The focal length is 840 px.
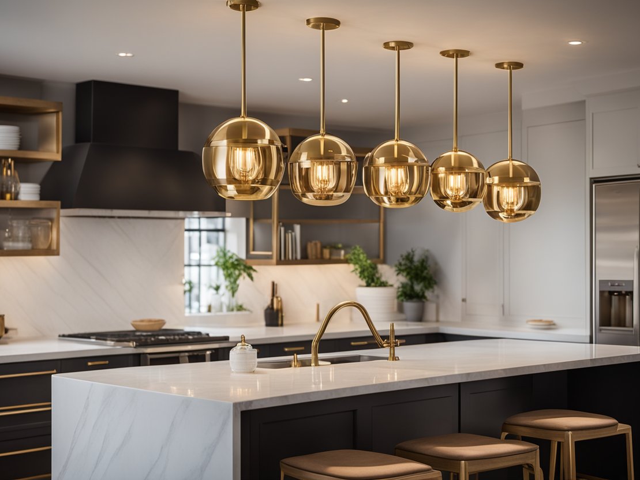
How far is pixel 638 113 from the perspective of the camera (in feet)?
18.3

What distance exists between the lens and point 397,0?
379cm

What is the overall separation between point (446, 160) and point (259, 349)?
2.11 meters

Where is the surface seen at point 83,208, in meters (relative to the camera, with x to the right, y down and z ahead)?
(-1.51, -0.20, 5.32)

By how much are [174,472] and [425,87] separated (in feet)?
12.0

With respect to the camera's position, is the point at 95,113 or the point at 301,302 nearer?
the point at 95,113

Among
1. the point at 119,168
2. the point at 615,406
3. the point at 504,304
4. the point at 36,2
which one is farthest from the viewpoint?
the point at 504,304

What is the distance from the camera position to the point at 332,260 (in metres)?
7.17

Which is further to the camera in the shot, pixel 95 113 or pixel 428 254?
pixel 428 254

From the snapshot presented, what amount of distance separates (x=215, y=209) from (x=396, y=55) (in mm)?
1986

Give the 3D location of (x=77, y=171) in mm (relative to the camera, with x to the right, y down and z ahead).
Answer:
(-1574, -444, 5421)

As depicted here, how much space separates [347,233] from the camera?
7.55 meters

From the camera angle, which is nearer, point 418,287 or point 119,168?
point 119,168

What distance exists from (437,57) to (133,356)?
2595 millimetres

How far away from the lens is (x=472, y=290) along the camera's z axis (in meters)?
7.12

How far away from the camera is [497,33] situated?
438cm

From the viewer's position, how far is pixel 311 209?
715 centimetres

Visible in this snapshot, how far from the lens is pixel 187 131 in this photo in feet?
21.0

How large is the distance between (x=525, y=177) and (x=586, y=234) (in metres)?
1.65

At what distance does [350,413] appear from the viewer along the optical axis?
3448 millimetres

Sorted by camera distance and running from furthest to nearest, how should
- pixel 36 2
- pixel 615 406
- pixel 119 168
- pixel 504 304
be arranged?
pixel 504 304
pixel 119 168
pixel 615 406
pixel 36 2

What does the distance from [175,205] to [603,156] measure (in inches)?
116

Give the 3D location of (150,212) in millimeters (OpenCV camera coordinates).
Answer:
(-1184, -192, 5846)
